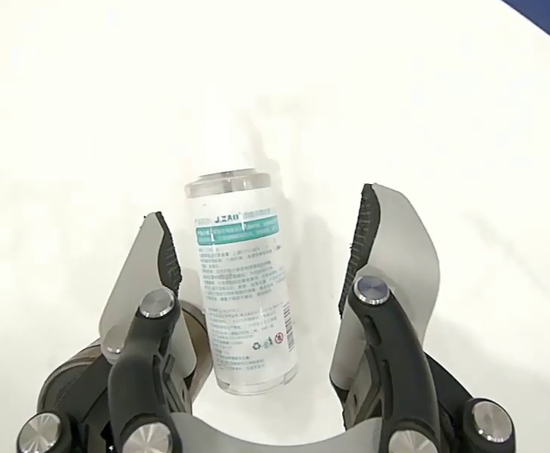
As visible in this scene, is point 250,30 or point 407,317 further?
point 250,30

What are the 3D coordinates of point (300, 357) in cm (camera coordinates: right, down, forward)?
(1.1, 7.1, 19.6)

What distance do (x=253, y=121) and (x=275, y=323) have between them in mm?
99

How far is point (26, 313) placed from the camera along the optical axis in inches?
8.54

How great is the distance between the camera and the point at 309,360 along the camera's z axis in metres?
0.196

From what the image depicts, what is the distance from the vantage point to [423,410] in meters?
0.066

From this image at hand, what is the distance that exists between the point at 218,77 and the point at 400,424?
173 millimetres

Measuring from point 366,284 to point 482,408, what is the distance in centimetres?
3.5

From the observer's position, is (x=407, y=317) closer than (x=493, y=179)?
Yes

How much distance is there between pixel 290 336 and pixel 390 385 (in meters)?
0.099

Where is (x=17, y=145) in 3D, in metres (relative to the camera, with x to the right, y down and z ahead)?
(-0.144, -0.045, 0.205)

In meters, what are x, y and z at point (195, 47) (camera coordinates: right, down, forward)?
(-0.043, -0.092, 0.185)

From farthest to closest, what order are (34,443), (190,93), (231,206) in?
1. (190,93)
2. (231,206)
3. (34,443)

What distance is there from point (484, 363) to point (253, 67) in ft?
0.634

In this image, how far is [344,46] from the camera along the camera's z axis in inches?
6.90

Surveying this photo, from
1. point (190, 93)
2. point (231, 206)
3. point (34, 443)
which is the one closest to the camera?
point (34, 443)

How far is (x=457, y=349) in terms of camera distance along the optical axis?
18.4 cm

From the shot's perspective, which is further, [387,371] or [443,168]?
[443,168]

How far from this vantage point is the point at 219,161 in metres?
0.191

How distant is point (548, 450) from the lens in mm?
182

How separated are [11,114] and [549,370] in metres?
0.320

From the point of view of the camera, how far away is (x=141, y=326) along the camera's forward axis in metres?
0.088

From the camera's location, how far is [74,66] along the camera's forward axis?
19.5 centimetres
